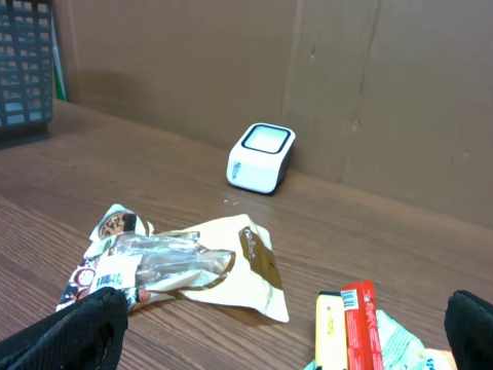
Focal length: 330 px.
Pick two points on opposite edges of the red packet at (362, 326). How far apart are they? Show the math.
Physical size ~ 2.6 cm
Edge pixels: (346, 328), (376, 325)
Size in the image = sqrt((376 - 346)**2 + (328 - 325)**2) = 30 px
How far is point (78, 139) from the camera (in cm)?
68.0
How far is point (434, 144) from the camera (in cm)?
56.2
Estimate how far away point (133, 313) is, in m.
0.309
